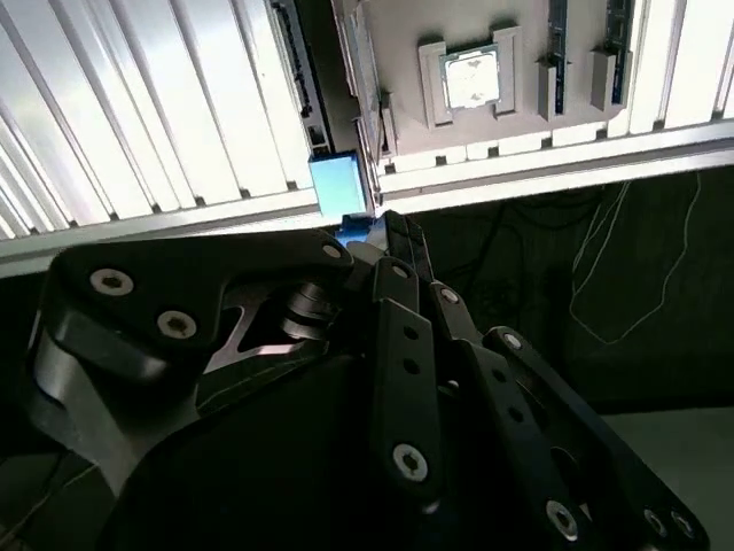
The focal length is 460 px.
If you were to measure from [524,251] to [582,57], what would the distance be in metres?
1.102

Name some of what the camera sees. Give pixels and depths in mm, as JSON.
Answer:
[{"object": "processor chip", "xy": [471, 77], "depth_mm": 296}]

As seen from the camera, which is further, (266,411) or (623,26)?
(623,26)

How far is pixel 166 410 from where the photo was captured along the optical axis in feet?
0.232

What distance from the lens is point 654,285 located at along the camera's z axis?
1415 mm

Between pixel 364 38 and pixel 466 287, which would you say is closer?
pixel 364 38

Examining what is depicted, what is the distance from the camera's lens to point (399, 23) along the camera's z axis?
0.953 feet

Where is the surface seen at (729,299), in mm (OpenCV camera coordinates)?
(1171, 82, 1441)

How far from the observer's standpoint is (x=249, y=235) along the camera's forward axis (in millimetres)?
103

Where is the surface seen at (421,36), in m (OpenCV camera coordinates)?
(0.036, -0.155, 0.294)

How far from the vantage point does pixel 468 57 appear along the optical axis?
29.1 cm

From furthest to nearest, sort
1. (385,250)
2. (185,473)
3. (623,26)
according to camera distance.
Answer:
(623,26) → (385,250) → (185,473)

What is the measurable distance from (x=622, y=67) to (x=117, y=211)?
1.284 ft

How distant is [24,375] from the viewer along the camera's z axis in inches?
3.13

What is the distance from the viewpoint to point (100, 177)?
1.199ft

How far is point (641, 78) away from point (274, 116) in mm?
261

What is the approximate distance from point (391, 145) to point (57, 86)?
0.247m

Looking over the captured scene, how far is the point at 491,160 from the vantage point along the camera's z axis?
1.141 feet
